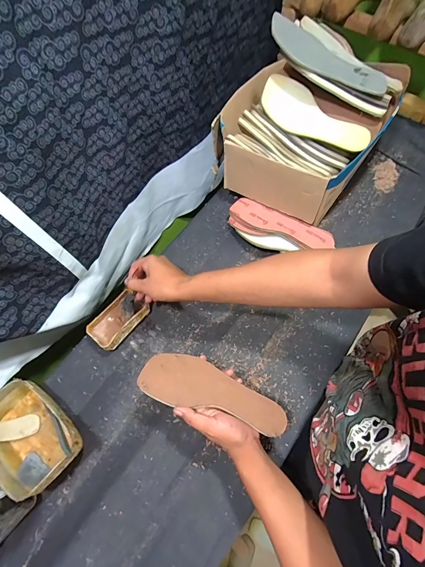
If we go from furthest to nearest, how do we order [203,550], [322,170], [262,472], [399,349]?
[322,170] → [203,550] → [262,472] → [399,349]

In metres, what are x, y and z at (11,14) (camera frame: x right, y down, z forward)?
(-0.276, -0.370, 0.426)

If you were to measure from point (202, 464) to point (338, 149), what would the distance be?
69.0 centimetres

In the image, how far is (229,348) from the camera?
61.7cm

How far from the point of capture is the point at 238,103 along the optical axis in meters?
0.69

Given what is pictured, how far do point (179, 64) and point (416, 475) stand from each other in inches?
32.74

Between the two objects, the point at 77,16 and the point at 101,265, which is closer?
the point at 77,16

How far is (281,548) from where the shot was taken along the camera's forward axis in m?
0.36

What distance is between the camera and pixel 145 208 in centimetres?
89.9

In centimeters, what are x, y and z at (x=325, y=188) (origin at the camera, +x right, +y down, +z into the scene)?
(22.4, -18.7, 58.4)

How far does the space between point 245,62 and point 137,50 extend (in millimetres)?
424

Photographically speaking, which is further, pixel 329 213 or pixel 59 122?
pixel 329 213

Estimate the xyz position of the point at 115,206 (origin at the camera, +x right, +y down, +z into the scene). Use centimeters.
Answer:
(-25.1, -20.0, 79.1)

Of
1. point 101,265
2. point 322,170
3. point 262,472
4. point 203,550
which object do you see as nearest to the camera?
point 262,472

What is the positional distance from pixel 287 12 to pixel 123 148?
0.53 meters

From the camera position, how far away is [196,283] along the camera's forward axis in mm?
501

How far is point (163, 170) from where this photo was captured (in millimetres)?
870

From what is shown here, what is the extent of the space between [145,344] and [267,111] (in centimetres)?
55.7

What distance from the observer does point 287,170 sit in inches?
23.00

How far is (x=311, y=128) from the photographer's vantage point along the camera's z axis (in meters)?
0.63

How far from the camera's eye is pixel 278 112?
0.63 m

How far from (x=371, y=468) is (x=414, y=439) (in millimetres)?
47

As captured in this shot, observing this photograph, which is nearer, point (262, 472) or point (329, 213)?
point (262, 472)
